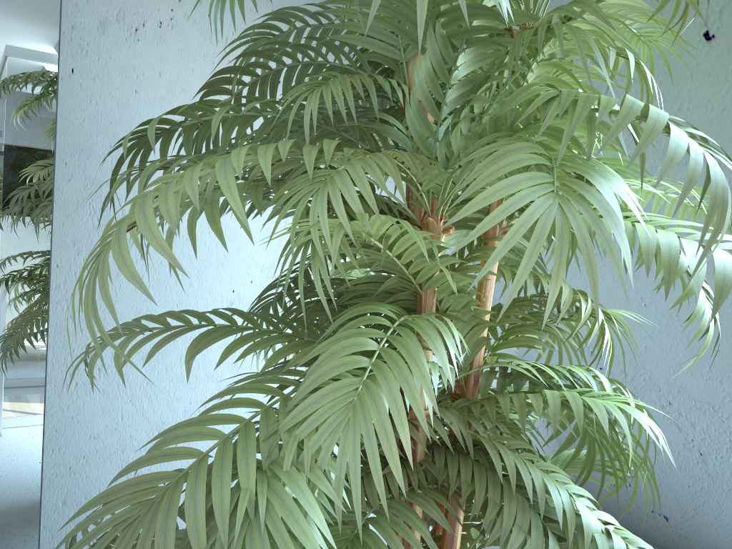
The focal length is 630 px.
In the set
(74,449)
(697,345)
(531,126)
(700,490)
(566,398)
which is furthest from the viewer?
(700,490)

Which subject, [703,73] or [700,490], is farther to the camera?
[700,490]

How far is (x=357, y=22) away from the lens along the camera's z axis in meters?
0.87

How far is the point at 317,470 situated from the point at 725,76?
3.89 ft

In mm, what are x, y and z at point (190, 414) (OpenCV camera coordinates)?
(-503, 400, 1816)

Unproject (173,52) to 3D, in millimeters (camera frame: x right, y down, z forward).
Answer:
(-522, -601, 1717)

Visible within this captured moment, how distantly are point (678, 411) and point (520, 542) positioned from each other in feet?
4.98

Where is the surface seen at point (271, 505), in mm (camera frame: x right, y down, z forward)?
(-84, 206, 568)

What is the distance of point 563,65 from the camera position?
28.9 inches

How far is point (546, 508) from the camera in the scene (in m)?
0.77

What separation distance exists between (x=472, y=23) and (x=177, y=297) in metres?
1.25

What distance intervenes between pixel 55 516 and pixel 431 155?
1440 millimetres

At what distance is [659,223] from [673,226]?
1.02 m

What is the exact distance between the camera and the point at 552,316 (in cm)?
105

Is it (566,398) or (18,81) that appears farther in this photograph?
(18,81)

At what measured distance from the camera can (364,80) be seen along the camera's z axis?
0.78m

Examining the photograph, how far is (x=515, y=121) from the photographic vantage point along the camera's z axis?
69cm

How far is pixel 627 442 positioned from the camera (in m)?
2.31

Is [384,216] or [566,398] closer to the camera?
[384,216]

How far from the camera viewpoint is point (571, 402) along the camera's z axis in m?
0.74

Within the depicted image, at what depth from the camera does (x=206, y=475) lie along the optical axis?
0.60 meters

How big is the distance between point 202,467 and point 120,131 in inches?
51.3

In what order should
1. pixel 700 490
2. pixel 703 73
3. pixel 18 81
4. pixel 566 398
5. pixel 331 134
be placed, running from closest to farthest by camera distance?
pixel 566 398 < pixel 331 134 < pixel 703 73 < pixel 18 81 < pixel 700 490
